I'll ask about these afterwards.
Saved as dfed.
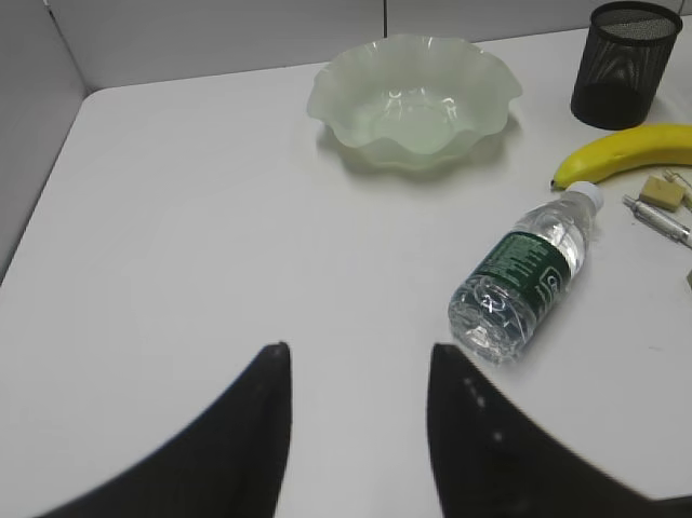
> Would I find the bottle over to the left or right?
Right
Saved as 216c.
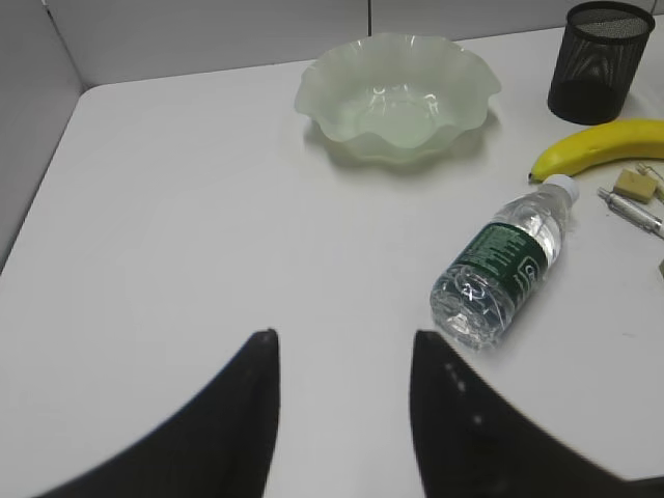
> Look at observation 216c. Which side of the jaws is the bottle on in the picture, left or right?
Right
